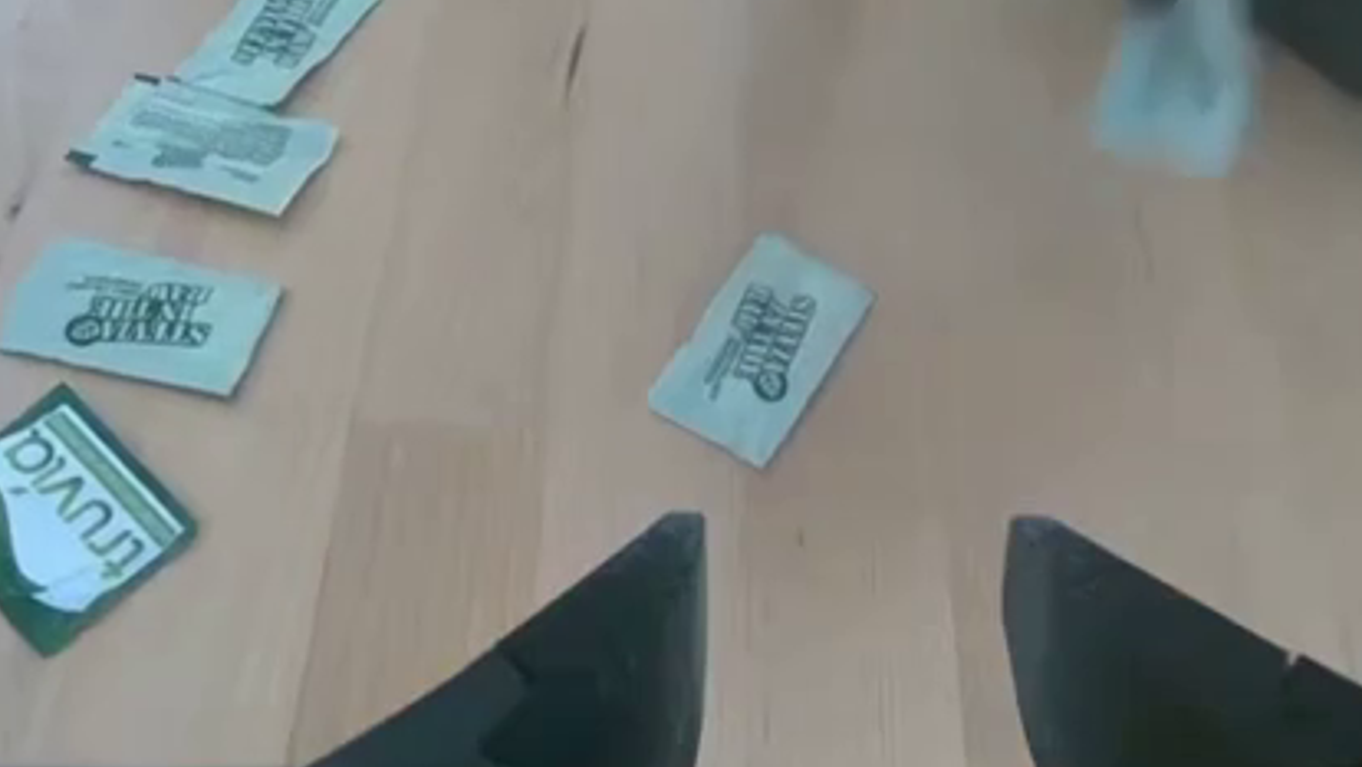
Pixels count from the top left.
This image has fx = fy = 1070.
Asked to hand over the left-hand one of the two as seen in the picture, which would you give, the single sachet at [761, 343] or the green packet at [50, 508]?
The green packet.
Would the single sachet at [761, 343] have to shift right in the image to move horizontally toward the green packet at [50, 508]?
No.
